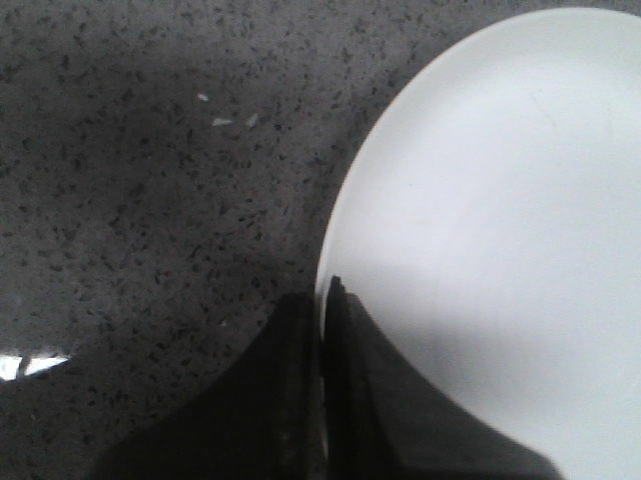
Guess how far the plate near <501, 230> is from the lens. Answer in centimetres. 15.3 cm
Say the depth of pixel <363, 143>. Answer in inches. 5.7 in
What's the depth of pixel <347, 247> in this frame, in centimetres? 13.6 cm
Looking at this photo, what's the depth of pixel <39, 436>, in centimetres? 11.6 cm
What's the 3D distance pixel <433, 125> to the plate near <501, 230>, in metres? 0.039 m
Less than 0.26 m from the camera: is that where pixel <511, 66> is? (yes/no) yes
